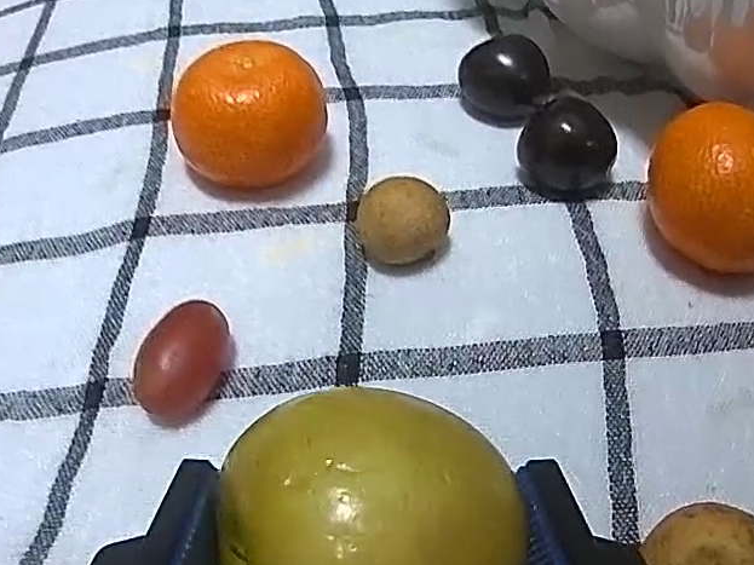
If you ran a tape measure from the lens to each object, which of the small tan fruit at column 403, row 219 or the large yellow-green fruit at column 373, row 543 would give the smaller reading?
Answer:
the large yellow-green fruit
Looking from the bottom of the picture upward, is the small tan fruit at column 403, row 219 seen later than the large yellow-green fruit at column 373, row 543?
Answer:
yes
